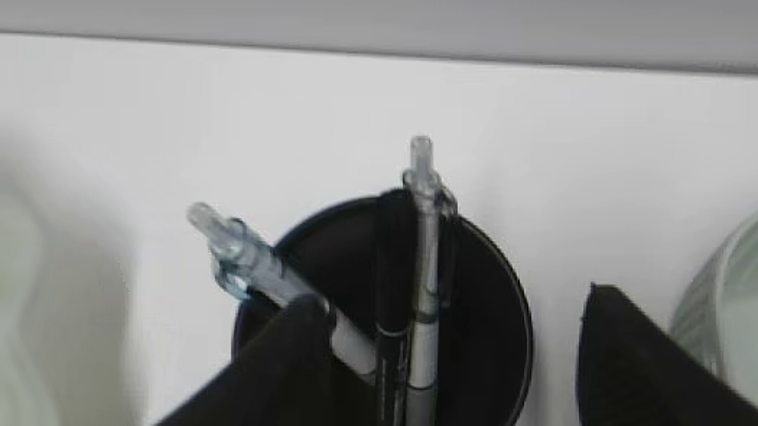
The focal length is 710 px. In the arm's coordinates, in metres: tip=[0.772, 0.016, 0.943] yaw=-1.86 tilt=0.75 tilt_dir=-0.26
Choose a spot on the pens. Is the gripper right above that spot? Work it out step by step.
Pens: at (419, 298)
Spot straight below the gripper: (460, 388)
Error right in the picture ≈ -0.012 m
Error up in the picture ≈ 0.023 m
Picture right, in the arm's axes = (cos(yaw), sin(yaw)) = (cos(-1.86), sin(-1.86)) = (-0.285, -0.958)
Picture up, in the arm's axes = (-sin(yaw), cos(yaw)) = (0.958, -0.285)
Move = error right × picture right + error up × picture up = -0.012 × (-0.285, -0.958) + 0.023 × (0.958, -0.285) = (0.025, 0.005) m
New position = tip + move = (0.772, 0.016) + (0.025, 0.005) = (0.797, 0.021) m
Length of the move = √(0.025² + 0.005²) = 0.025 m
Lined up (within 0.02 m)? 0.025 ≥ 0.02, so no
